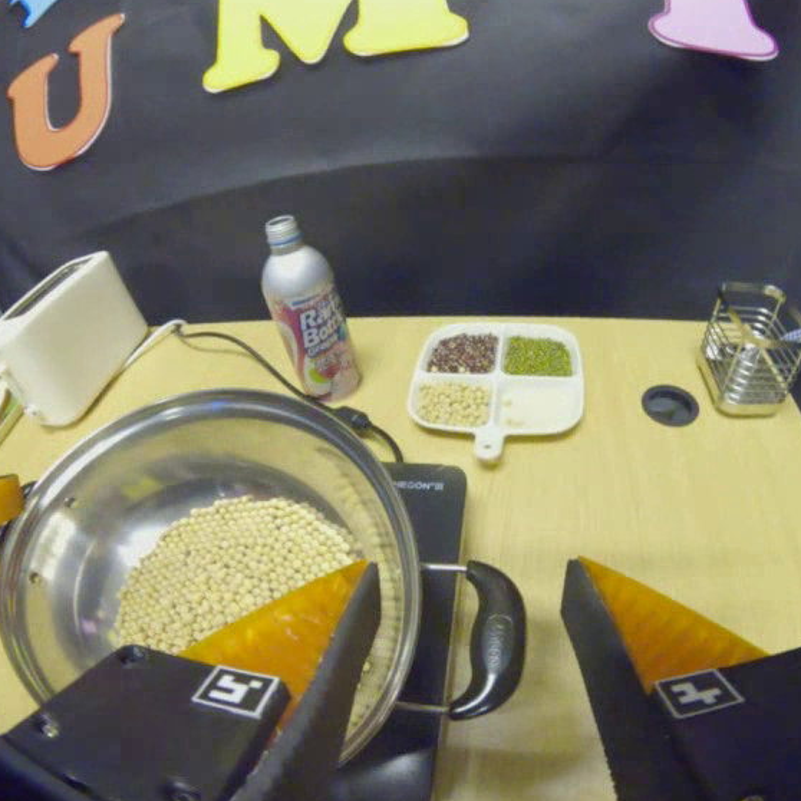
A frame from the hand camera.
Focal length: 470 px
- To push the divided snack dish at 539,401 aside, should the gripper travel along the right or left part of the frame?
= right
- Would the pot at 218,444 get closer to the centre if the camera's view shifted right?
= no
